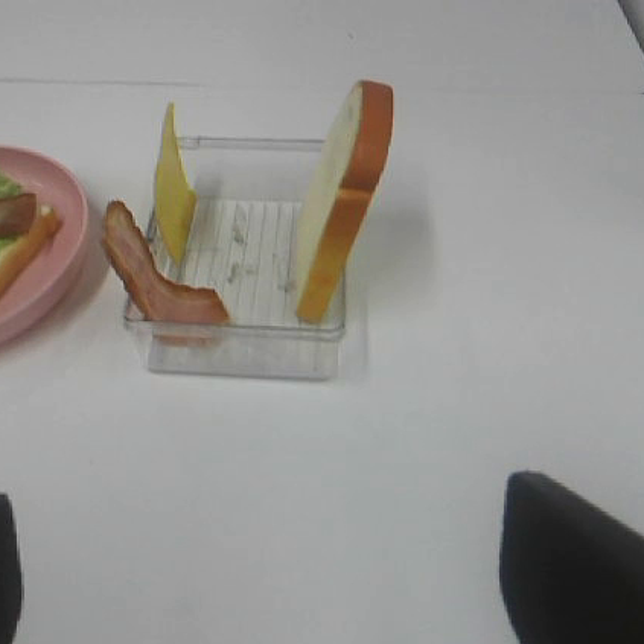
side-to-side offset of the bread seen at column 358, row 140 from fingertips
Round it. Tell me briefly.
Something like 7 cm right.
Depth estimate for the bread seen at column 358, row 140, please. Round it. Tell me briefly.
Roughly 42 cm from the viewpoint.
